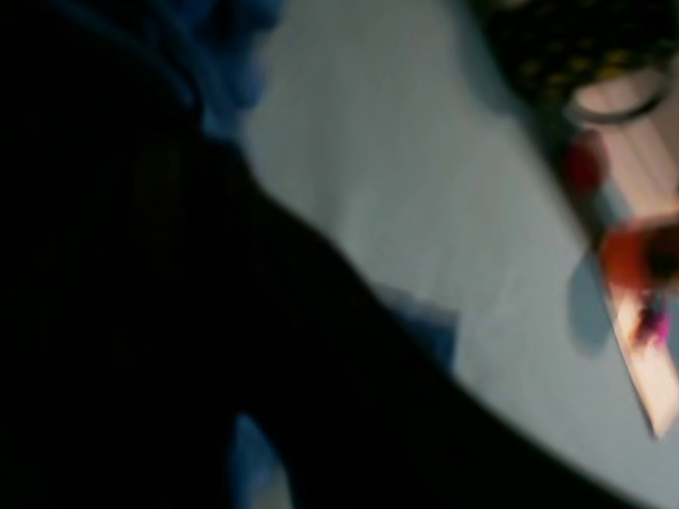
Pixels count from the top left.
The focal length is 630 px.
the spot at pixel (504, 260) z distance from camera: 0.480 m
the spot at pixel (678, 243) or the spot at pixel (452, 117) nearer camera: the spot at pixel (452, 117)
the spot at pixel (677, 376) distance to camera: 0.685 m
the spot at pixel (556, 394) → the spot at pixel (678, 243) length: 0.166 m
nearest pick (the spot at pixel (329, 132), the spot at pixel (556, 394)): the spot at pixel (329, 132)
